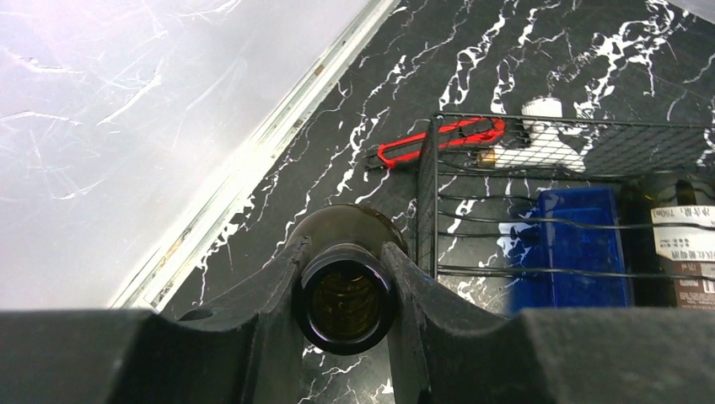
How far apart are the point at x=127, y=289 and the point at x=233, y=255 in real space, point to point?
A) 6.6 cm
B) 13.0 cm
B)
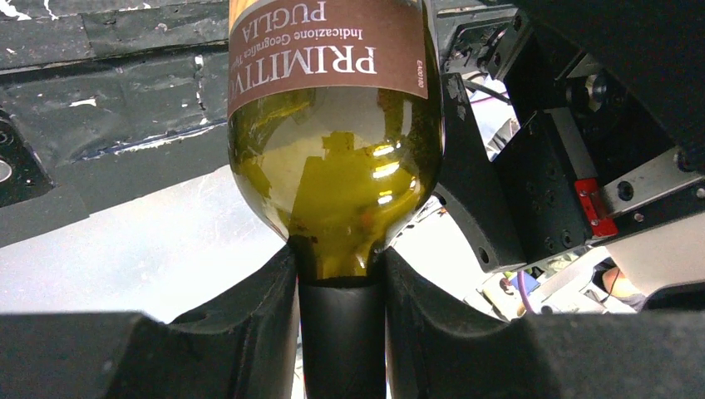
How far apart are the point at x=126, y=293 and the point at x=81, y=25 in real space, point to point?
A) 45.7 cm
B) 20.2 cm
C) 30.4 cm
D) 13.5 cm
C)
